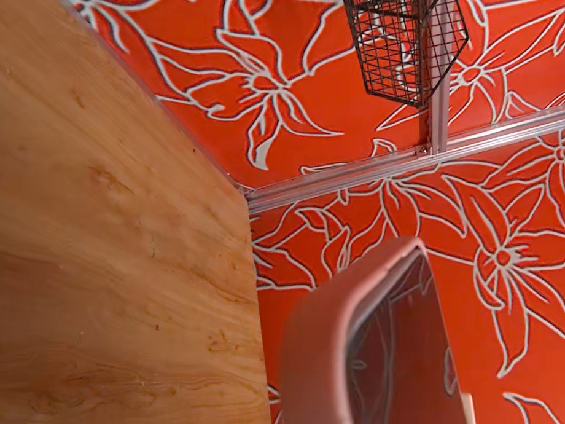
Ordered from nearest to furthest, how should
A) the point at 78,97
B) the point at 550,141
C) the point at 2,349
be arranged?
the point at 2,349 → the point at 78,97 → the point at 550,141

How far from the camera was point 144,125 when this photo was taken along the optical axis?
55.8 cm

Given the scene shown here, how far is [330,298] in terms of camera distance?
73 mm

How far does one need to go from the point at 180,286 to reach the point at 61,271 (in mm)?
168

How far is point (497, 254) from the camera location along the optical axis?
706 mm

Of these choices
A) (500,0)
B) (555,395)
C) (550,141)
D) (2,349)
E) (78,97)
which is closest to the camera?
(2,349)

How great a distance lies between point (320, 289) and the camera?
3.01 inches

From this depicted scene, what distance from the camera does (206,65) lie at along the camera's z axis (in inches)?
23.95

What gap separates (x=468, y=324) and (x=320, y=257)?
1.021ft

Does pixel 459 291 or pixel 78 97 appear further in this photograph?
pixel 459 291

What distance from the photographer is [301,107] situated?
692mm

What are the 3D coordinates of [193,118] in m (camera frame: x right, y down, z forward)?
(-0.123, -0.130, 0.693)

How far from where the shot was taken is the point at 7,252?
33.9cm

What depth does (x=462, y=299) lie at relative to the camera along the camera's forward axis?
701mm

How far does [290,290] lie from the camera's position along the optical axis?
826 millimetres

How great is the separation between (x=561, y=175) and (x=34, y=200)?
0.805 metres

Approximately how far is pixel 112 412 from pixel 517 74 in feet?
2.335

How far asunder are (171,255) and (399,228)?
0.441 metres

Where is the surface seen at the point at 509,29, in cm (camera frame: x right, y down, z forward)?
(33.8, -25.8, 56.7)

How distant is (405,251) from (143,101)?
52.6cm

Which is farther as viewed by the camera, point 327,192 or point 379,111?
point 327,192

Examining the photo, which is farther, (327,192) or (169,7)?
(327,192)

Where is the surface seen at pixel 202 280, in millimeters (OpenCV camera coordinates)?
(-96, 86, 589)
